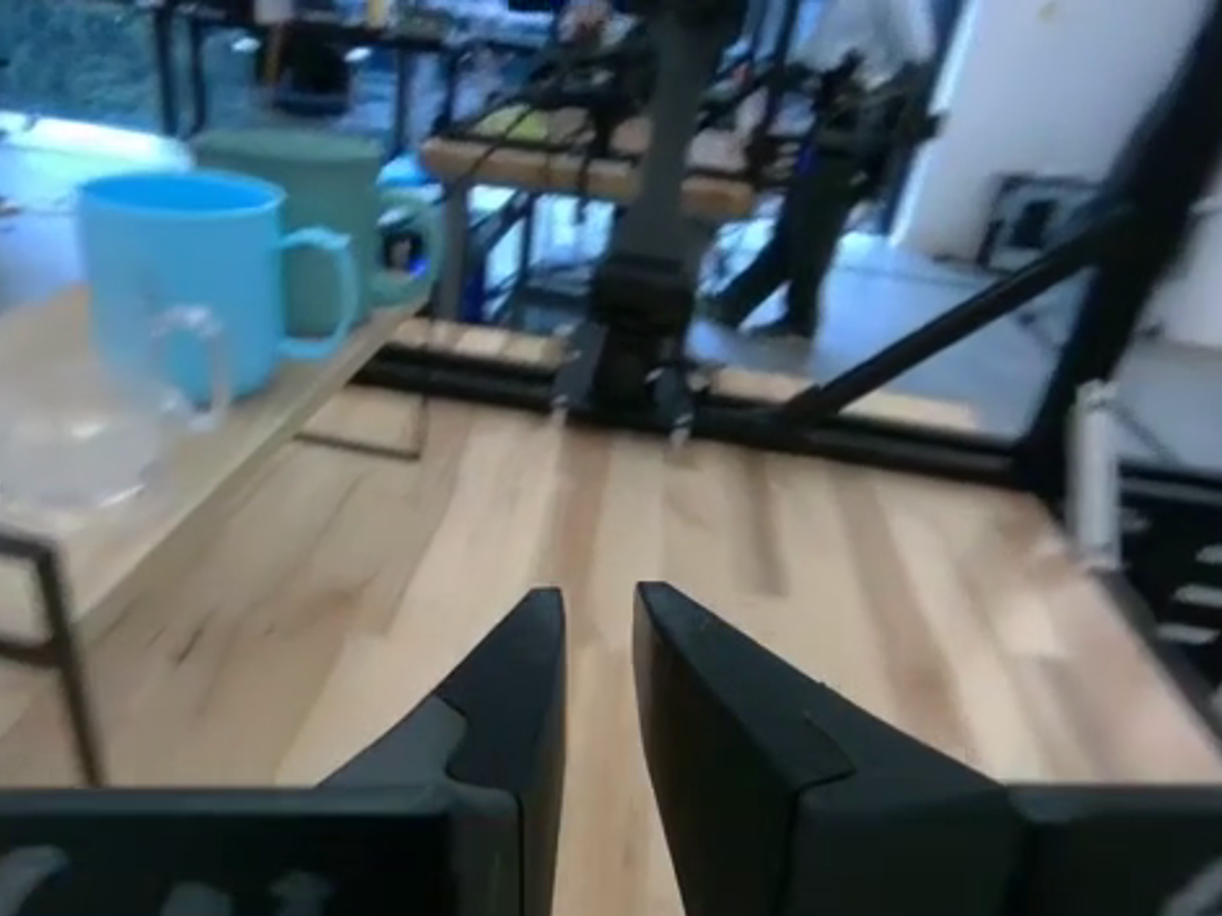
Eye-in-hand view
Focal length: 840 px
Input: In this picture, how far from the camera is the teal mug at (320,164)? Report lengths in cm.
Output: 42.3 centimetres.
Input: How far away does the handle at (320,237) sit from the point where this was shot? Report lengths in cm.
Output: 36.7 centimetres.
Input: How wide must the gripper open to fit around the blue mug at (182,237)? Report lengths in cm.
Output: 10.7 centimetres.
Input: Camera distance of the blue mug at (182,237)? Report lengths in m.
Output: 0.332 metres.
